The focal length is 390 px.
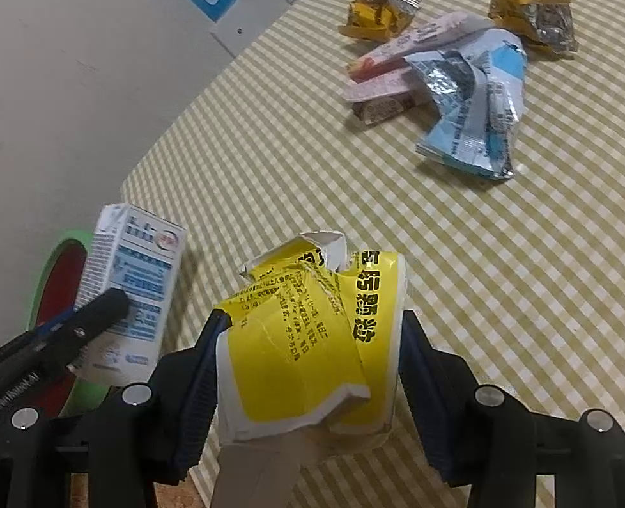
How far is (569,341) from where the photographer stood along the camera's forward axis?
0.475 ft

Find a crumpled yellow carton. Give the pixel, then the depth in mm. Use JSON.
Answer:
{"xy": [305, 356], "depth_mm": 99}

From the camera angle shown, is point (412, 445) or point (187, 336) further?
point (187, 336)

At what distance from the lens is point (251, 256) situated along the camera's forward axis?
262mm

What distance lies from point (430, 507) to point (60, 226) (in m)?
0.620

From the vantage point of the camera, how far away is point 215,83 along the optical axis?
37.7cm

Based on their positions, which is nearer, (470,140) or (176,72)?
(470,140)

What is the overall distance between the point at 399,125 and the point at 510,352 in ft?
0.499

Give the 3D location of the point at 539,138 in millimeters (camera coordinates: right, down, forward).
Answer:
(124, -61, 181)

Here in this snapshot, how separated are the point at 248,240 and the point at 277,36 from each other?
0.740ft

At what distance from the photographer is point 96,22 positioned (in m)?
0.455

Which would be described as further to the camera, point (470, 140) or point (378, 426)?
point (470, 140)

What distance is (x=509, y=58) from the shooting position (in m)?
0.162

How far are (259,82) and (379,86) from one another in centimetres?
15.5

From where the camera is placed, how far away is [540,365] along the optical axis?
0.149 meters

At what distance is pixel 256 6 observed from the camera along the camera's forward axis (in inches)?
25.29

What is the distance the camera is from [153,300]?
0.757ft

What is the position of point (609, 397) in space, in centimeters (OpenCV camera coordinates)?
(12.8, 6.5, 12.5)
